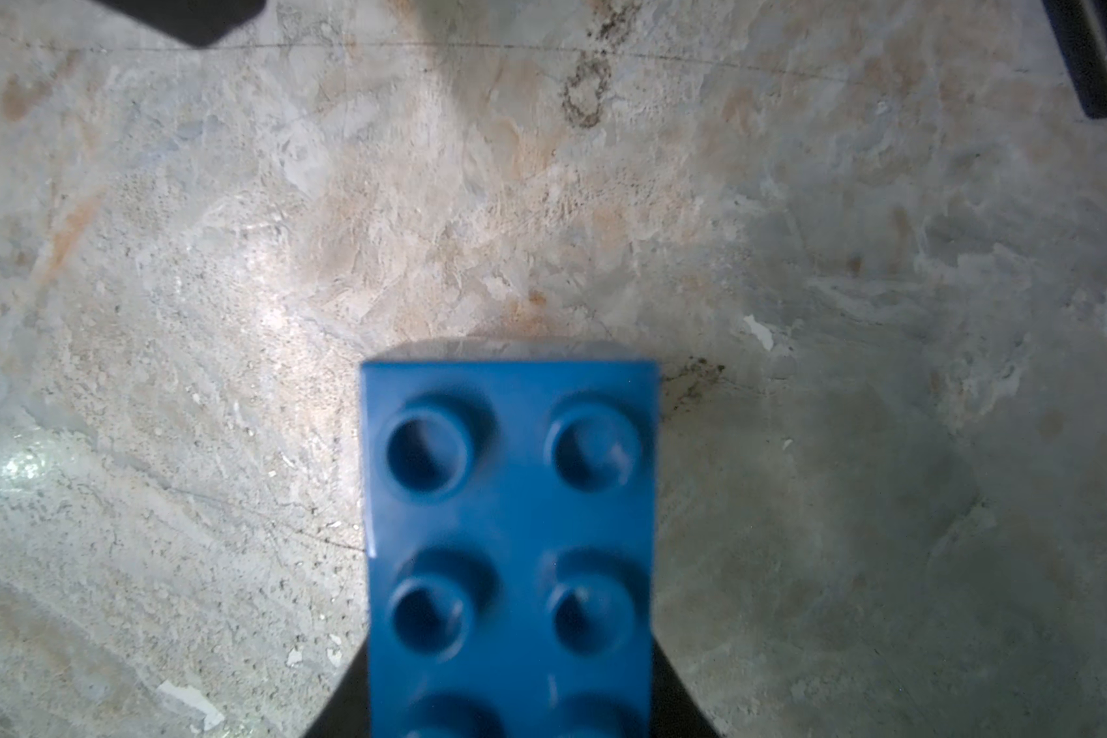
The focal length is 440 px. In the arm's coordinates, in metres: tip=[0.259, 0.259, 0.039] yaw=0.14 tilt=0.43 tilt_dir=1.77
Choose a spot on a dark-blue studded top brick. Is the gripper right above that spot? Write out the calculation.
Dark-blue studded top brick: pixel (517, 630)
Spot straight below the gripper: (505, 521)
Error right in the picture ≈ 0.003 m
Error up in the picture ≈ 0.017 m (as if seen from straight overhead; perspective puts the point's pixel below the landing spot)
Picture right, in the arm's axes = (cos(yaw), sin(yaw)) = (cos(0.14), sin(0.14)) = (0.990, 0.140)
Picture up, in the arm's axes = (-sin(yaw), cos(yaw)) = (-0.140, 0.990)
Move = error right × picture right + error up × picture up = 0.003 × (0.990, 0.140) + 0.017 × (-0.140, 0.990) = (0.001, 0.017) m
Target = tip + move = (0.259, 0.259) + (0.001, 0.017) = (0.260, 0.276) m
Distance to move = √(0.001² + 0.017²) = 0.017 m
Lined up (within 0.02 m)? 0.017 < 0.02, so yes
